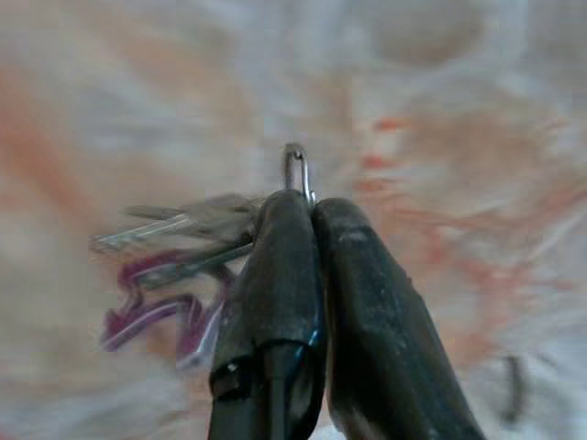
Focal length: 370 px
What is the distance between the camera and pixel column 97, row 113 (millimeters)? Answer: approx. 151 mm
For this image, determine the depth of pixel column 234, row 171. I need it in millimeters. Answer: approx. 185 mm
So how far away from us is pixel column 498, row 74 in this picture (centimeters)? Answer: approx. 20.2 cm
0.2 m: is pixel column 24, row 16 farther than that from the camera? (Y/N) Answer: N
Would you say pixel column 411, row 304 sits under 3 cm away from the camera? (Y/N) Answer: N
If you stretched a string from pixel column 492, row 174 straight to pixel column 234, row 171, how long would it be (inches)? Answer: approx. 7.1 in
